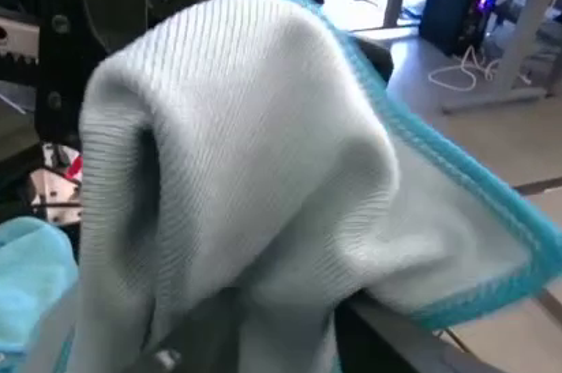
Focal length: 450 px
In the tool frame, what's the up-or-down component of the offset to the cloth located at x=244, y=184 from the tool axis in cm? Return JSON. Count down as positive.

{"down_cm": -3.3}

